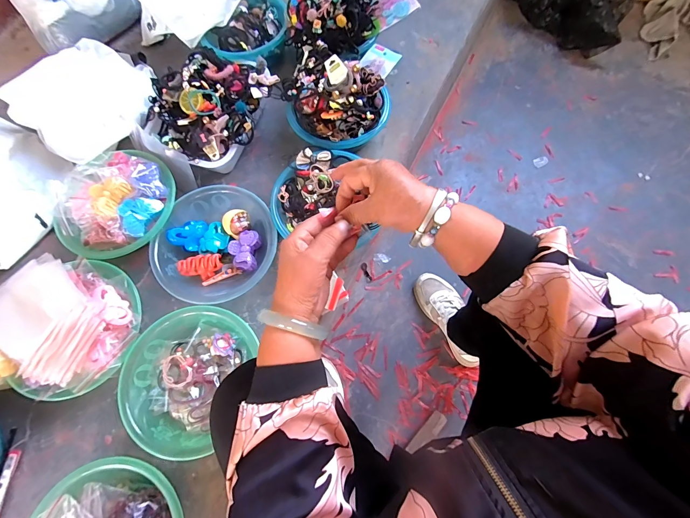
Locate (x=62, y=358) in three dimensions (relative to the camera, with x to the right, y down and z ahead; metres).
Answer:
(-0.437, 0.154, 0.487)

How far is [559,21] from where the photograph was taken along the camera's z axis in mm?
1105

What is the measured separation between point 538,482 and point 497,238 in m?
0.18

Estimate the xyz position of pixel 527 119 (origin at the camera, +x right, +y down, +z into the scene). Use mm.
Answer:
(583, -445, 1005)

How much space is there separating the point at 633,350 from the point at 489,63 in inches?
46.30

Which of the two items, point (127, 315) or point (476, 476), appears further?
point (127, 315)

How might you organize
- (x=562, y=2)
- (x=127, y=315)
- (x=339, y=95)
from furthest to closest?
1. (x=562, y=2)
2. (x=339, y=95)
3. (x=127, y=315)

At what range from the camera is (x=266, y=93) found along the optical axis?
683 mm

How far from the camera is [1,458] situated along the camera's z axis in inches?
21.66

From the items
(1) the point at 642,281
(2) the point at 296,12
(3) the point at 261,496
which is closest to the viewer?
(3) the point at 261,496

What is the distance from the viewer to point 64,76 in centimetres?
71.6

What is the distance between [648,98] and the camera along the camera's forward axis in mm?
1036

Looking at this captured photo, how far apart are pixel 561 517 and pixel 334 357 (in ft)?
2.04

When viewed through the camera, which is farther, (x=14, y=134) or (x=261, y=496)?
(x=14, y=134)

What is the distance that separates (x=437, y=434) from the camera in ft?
2.29

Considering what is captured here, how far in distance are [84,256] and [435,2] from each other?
1.11 metres

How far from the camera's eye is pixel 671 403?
0.679 ft

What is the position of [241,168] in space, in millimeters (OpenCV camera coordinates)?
(-245, -213, 743)

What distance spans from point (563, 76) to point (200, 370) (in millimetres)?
1392

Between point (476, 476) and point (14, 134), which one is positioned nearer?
point (476, 476)

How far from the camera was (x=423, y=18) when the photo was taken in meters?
0.89

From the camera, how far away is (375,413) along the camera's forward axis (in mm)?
743

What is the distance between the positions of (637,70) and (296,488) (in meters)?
1.59
